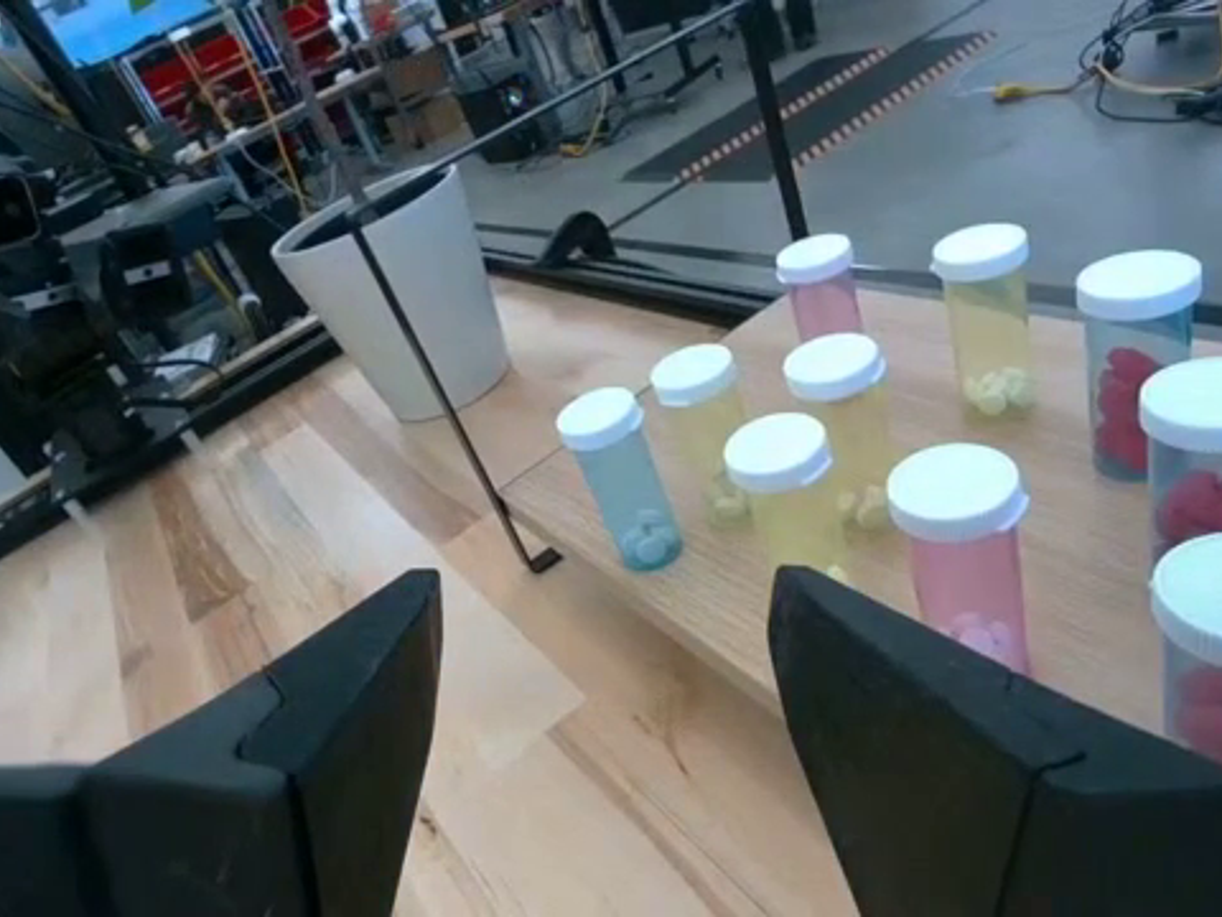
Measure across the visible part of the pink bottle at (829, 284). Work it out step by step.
Real size ≈ 2.2 cm
Edge pixels: (789, 290), (853, 282)
Size in pixels = sqrt((853 - 789)^2 + (290 - 282)^2) = 64 px
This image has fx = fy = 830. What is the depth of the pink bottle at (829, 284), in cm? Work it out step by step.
Distance from the camera = focal length * real size / size in pixels = 830 * 2.2 / 64 = 28.5 cm
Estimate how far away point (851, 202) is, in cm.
257.4
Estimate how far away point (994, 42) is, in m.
3.280
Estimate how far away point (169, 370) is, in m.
0.793
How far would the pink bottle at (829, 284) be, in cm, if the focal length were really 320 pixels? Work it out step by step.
Distance from the camera = focal length * real size / size in pixels = 320 * 2.2 / 64 = 11.0 cm
